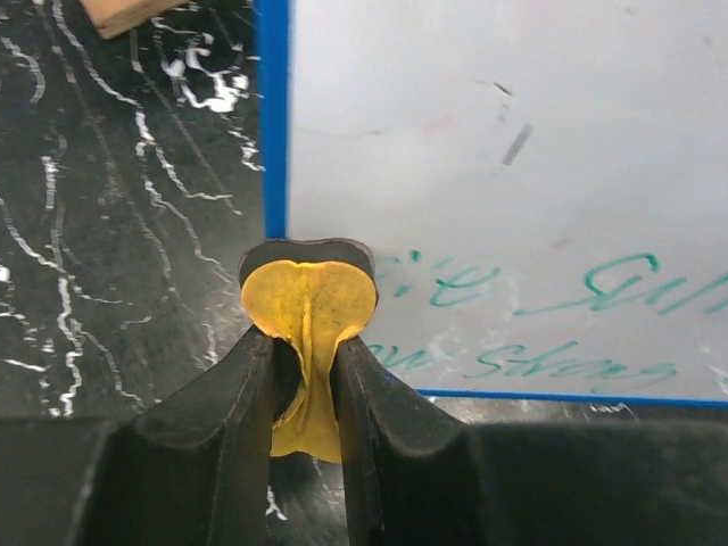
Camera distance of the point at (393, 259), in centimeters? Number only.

14.2

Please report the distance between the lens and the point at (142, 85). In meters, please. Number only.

0.239

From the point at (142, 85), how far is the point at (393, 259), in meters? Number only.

0.179

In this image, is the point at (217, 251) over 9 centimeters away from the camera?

Yes.

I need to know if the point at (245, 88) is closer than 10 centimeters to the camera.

No.

